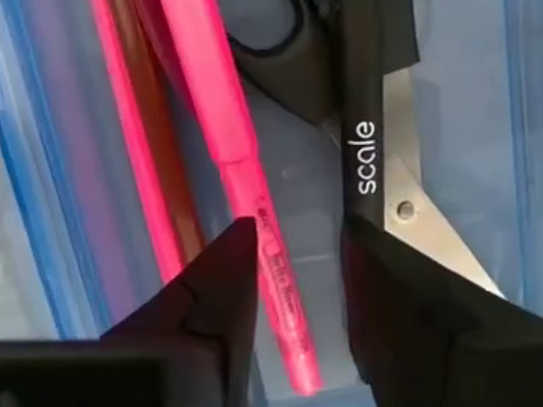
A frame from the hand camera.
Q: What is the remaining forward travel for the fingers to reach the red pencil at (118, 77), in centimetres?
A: 2.1cm
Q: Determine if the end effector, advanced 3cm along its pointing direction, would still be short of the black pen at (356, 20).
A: no
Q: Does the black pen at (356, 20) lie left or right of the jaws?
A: right
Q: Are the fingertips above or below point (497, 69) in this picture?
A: below
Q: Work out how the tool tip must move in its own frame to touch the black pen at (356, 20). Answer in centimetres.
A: right: 1.4cm / up: 4.5cm / forward: 1.6cm
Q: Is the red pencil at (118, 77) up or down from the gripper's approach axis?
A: up
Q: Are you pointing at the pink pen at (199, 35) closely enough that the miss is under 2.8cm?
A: no
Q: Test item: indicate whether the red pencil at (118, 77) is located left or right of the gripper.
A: left
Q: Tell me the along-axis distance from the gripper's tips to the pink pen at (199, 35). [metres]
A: 0.009m
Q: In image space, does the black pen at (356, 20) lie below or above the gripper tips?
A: above
